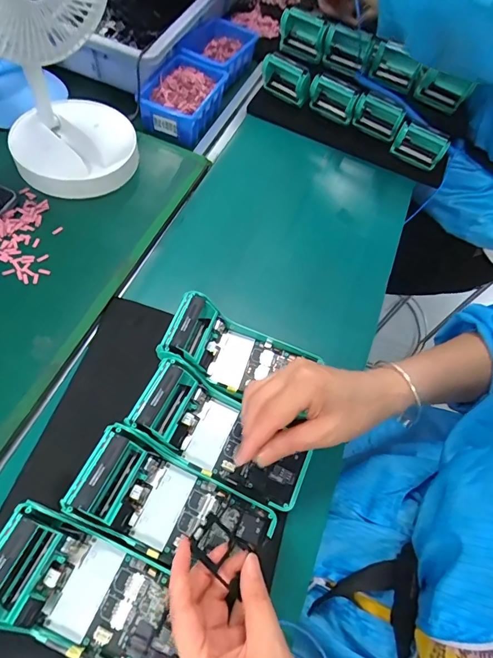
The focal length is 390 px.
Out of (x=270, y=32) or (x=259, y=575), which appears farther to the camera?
(x=270, y=32)

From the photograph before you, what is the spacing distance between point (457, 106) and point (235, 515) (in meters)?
0.731

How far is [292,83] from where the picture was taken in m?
0.632

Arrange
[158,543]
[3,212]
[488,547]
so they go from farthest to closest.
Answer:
[3,212] → [158,543] → [488,547]

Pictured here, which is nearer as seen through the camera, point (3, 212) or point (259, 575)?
point (259, 575)

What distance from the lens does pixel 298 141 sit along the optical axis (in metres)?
0.652

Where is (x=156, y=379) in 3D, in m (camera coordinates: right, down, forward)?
(-0.082, 0.046, 0.355)

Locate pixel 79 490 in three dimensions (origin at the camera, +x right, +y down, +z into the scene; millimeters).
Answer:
(-129, 124, 302)

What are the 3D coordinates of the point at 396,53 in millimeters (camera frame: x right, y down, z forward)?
(221, -405, 579)

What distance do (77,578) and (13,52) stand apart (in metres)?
0.572

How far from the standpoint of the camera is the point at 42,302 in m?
0.437

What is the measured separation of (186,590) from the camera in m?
0.266

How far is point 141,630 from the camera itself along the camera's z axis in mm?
311

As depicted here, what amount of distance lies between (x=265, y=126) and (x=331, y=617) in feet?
2.260

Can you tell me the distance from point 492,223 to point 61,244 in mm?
735

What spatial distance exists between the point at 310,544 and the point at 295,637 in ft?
0.276

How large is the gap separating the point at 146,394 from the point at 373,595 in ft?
0.928

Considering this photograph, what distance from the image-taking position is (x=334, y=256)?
2.170ft

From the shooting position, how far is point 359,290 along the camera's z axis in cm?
68.7

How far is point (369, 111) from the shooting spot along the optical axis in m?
0.629

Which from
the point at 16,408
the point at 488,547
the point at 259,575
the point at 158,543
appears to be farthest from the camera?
the point at 16,408

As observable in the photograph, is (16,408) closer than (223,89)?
Yes

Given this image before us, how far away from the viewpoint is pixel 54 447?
14.51 inches
